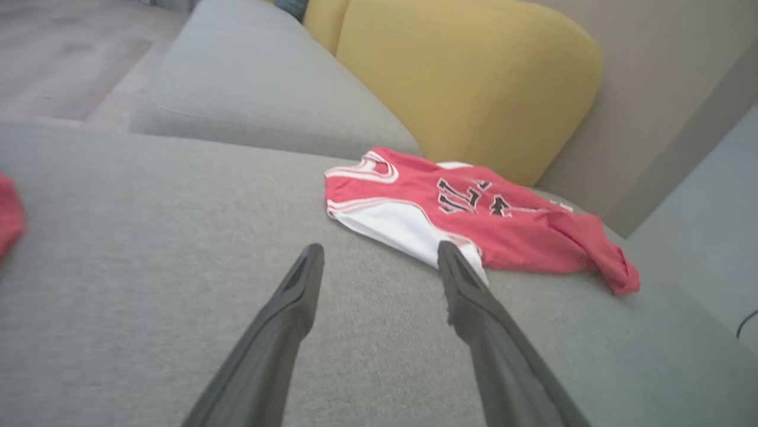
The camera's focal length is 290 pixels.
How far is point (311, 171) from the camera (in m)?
0.329
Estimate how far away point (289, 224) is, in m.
0.240
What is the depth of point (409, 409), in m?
0.160
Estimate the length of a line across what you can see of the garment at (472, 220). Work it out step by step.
Actual size ≈ 36.5 cm
Edge pixels: (326, 181), (630, 263)
Size in pixels = √((630 − 326)² + (263 − 181)²) = 315 px
